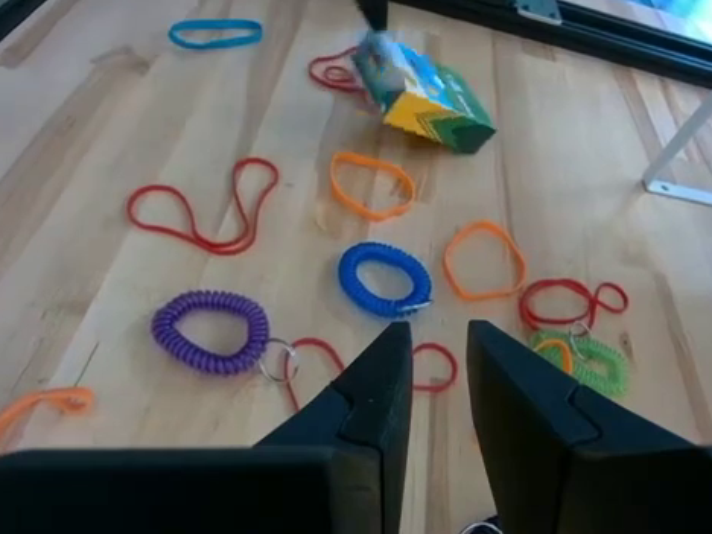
The depth of the spot at pixel (603, 367) is 11 inches.
Judging by eye, the spot at pixel (98, 236) is 11 inches from the camera.
The spot at pixel (98, 236) lies at a distance from the spot at pixel (603, 367) of about 12 inches.
